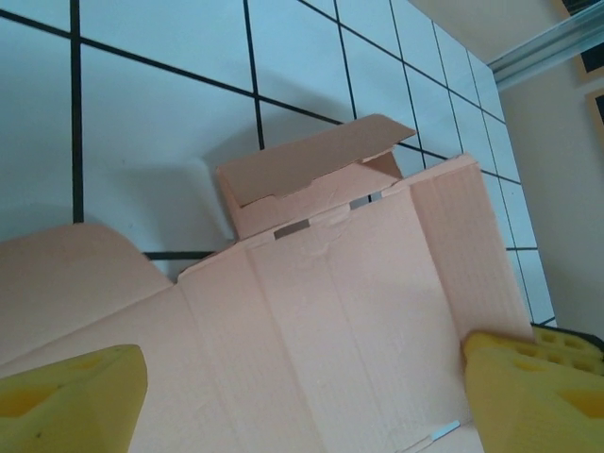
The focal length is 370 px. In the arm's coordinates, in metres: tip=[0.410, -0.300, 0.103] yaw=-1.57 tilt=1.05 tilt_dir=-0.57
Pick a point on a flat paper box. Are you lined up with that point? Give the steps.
Flat paper box: pixel (330, 312)
Spot straight below the gripper: (156, 365)
Offset right in the image ≈ 0.083 m
Offset up in the image ≈ 0.027 m
Image right, in the arm's axes = (cos(yaw), sin(yaw)) = (cos(-1.57), sin(-1.57)) = (0.001, -1.000)
Image up, in the arm's axes = (-sin(yaw), cos(yaw)) = (1.000, 0.001)
Move = offset right × image right + offset up × image up = 0.083 × (0.001, -1.000) + 0.027 × (1.000, 0.001) = (0.027, -0.083) m
Goal = tip + move = (0.410, -0.300) + (0.027, -0.083) = (0.437, -0.383) m
Distance to move = √(0.027² + (-0.083)²) = 0.087 m
Lined up (within 0.02 m)? 0.087 ≥ 0.02, so no
